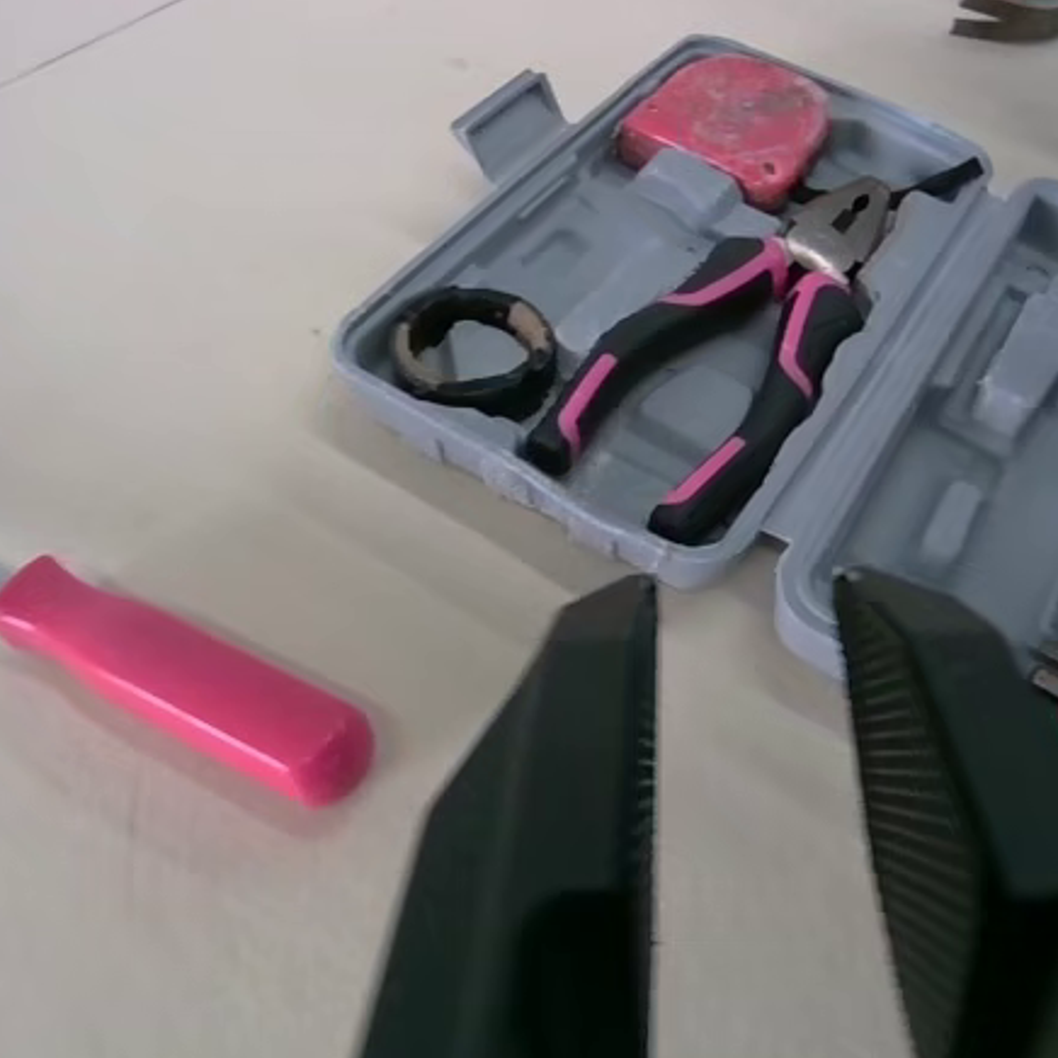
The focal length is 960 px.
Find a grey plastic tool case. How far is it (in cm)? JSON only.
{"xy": [950, 462], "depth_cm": 25.0}
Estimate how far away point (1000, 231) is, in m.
0.294
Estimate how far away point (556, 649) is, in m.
0.081
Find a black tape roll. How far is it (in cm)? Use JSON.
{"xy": [513, 391], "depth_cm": 25.1}
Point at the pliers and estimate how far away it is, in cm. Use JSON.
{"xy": [835, 231], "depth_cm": 29.7}
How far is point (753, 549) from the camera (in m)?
0.240
